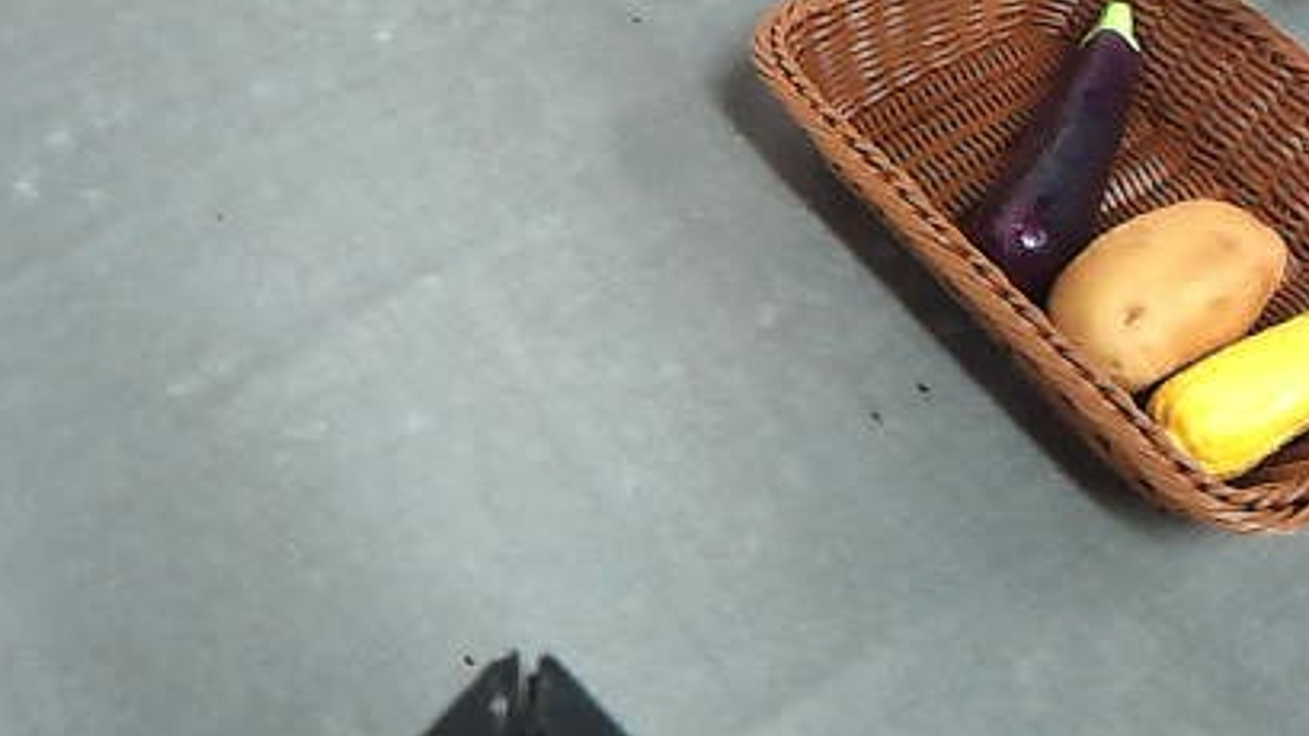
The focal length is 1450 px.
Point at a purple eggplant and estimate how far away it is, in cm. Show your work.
Position in the image: (1060, 158)
Opposite edges: (1031, 121), (1110, 168)
Span in pixels = √((1110 - 1031)² + (168 - 121)²) = 92 px
Physical span ≈ 3.9 cm
Distance from the camera = focal length × physical span / span in pixels = 1450 × 3.9 / 92 = 61.5 cm
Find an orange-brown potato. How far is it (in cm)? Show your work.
Position in the image: (1163, 292)
Opposite edges: (1069, 342), (1271, 230)
Span in pixels = √((1271 - 1069)² + (342 - 230)²) = 231 px
Physical span ≈ 9.3 cm
Distance from the camera = focal length × physical span / span in pixels = 1450 × 9.3 / 231 = 58.4 cm
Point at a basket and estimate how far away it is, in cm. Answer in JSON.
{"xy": [900, 40], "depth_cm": 66.0}
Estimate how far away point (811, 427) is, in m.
0.582
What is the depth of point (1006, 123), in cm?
66.4
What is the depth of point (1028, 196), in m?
0.588
